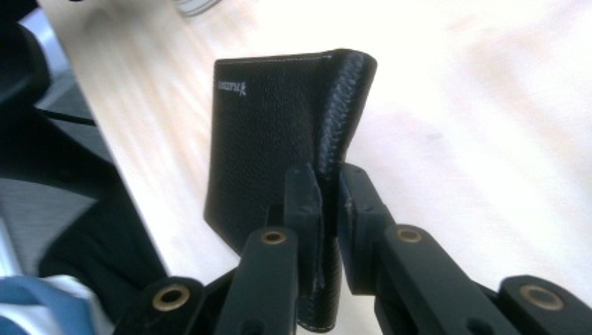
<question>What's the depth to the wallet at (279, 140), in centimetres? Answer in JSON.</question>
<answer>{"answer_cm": 12.7}</answer>
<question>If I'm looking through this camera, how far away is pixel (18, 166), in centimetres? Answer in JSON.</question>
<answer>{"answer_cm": 31.8}</answer>
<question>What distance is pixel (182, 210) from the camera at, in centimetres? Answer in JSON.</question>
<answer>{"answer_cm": 21.1}</answer>
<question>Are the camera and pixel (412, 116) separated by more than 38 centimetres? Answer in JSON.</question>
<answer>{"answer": false}</answer>
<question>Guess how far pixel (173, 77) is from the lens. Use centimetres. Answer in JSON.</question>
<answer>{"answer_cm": 23.9}</answer>
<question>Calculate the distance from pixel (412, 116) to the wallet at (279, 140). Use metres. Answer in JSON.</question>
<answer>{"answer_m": 0.107}</answer>
